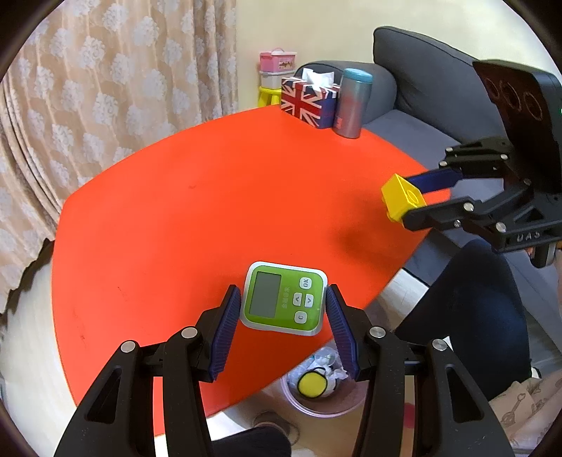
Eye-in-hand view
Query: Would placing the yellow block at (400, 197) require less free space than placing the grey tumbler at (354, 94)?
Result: yes
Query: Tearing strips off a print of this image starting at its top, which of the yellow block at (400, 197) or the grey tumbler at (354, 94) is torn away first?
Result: the grey tumbler
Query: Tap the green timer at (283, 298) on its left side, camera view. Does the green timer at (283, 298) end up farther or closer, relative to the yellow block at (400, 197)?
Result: closer
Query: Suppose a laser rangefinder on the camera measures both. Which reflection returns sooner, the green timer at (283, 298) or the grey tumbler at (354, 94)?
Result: the green timer
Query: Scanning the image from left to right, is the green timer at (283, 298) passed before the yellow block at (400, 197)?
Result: yes
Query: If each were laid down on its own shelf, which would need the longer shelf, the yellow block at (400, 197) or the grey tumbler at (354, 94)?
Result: the grey tumbler
